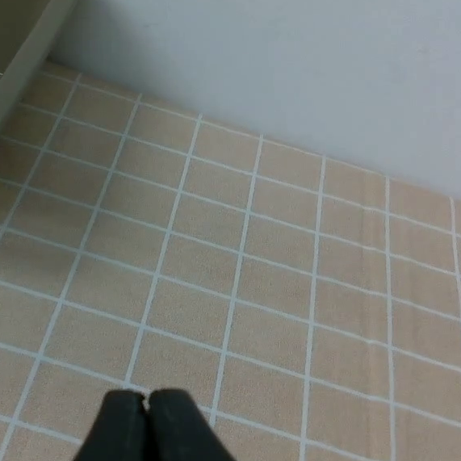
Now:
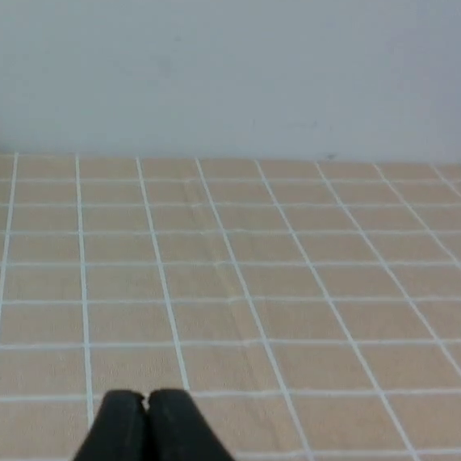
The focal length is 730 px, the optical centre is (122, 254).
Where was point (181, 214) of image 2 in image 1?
[351, 257]
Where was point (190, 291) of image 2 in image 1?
[335, 371]
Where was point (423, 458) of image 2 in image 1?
out of view
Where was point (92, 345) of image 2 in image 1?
[220, 414]
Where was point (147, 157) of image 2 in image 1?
[336, 160]
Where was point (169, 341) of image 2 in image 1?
[297, 435]
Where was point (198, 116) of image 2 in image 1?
[409, 137]
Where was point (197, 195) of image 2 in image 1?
[375, 235]
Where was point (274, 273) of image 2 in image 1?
[428, 375]
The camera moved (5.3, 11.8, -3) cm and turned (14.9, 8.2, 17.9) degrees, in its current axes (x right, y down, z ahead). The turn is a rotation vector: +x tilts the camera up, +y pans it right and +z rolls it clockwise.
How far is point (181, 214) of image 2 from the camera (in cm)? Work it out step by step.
Same point in image 1: (351, 257)
Lens distortion: small
With the camera's turn undone = (351, 257) rotated by (-14.9, -8.2, -17.9) degrees = (265, 390)
Shift in y = 390 - 214 = 176 px
Pixels from centre = 390 - 254 = 136 px
Depth = (focal length * move down - pixels from centre * move ahead) / shift = (730 * 11.8 - 136 * (-3)) / 176 = (8614 - (-408)) / 176 = 9022 / 176 = 51.3 cm
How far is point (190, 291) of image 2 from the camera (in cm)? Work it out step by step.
Same point in image 1: (335, 371)
Lens distortion: small
With the camera's turn undone = (335, 371) rotated by (-14.9, -8.2, -17.9) degrees = (293, 508)
Shift in y = 508 - 291 = 217 px
Pixels from centre = 508 - 254 = 254 px
Depth = (focal length * move down - pixels from centre * move ahead) / shift = (730 * 11.8 - 254 * (-3)) / 217 = (8614 - (-762)) / 217 = 9376 / 217 = 43.2 cm
